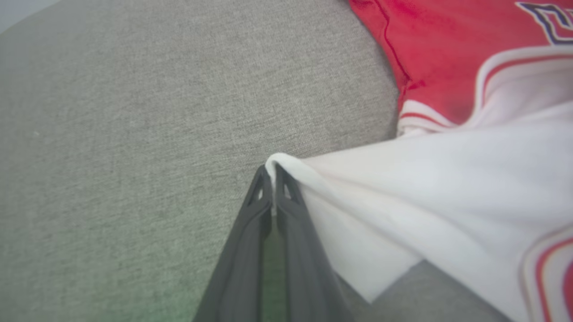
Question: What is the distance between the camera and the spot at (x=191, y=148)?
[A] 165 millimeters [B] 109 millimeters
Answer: B

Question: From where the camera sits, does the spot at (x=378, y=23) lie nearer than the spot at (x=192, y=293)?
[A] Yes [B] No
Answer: B

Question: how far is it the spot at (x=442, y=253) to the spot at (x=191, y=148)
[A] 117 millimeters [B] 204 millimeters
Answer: A

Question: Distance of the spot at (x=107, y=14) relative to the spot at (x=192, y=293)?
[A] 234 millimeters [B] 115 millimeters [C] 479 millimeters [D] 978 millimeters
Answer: A

